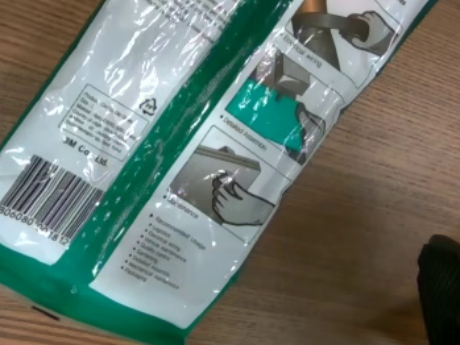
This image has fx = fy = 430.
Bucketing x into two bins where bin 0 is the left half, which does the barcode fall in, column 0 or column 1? Column 0
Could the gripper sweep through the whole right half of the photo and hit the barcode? No
